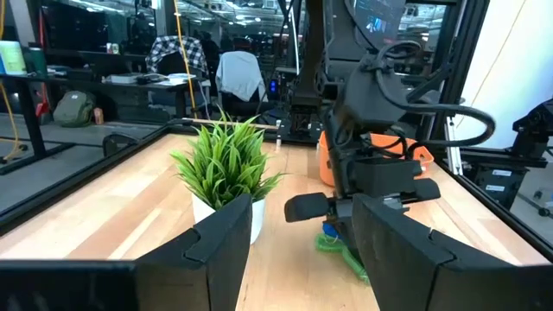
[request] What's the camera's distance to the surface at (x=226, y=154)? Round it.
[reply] About 30 cm.
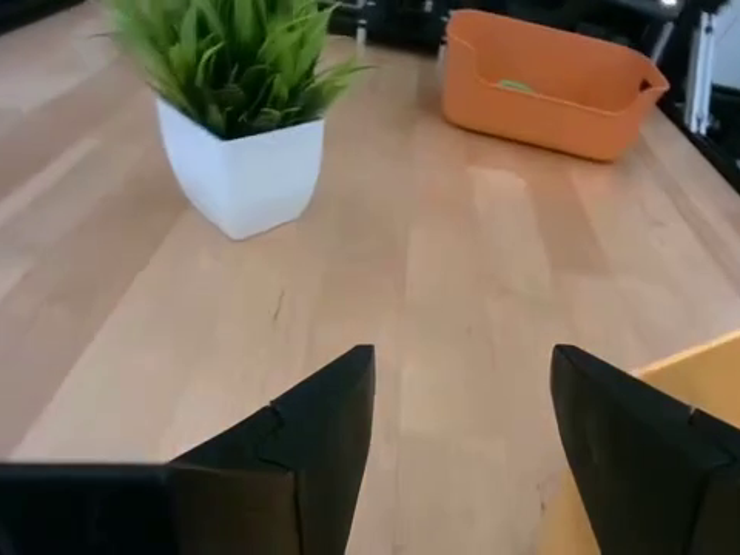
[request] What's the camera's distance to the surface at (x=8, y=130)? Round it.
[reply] About 36 cm.
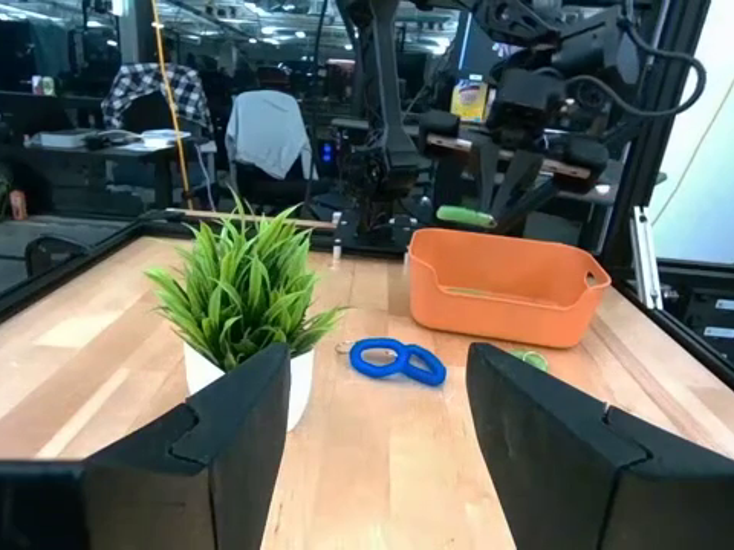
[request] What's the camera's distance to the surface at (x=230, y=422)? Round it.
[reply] About 7 cm.
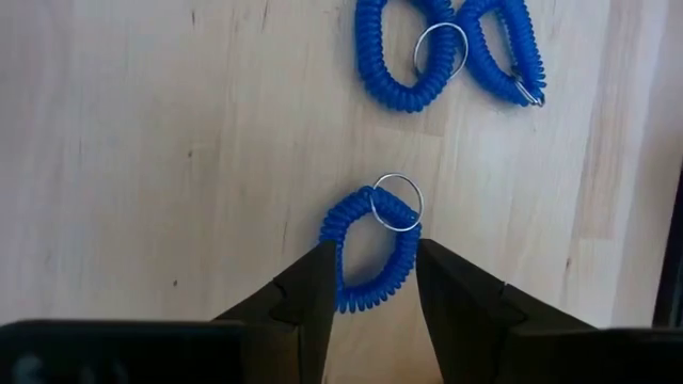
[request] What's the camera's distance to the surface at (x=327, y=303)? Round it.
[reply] About 9 cm.
